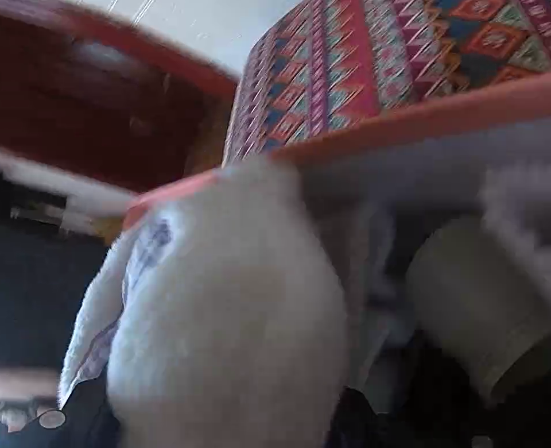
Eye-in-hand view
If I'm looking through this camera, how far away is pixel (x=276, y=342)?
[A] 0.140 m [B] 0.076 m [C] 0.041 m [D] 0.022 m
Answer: B
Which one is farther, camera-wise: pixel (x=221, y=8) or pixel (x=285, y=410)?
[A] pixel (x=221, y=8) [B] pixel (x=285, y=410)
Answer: A
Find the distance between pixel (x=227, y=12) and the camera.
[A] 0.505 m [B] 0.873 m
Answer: A
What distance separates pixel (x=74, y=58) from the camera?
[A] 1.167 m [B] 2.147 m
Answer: A
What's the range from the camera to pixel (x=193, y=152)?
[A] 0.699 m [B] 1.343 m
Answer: B
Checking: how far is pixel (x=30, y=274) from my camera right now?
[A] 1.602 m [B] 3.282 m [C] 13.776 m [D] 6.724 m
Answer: A
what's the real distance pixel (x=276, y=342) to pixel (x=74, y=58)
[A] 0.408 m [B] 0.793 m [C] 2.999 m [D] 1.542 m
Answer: D
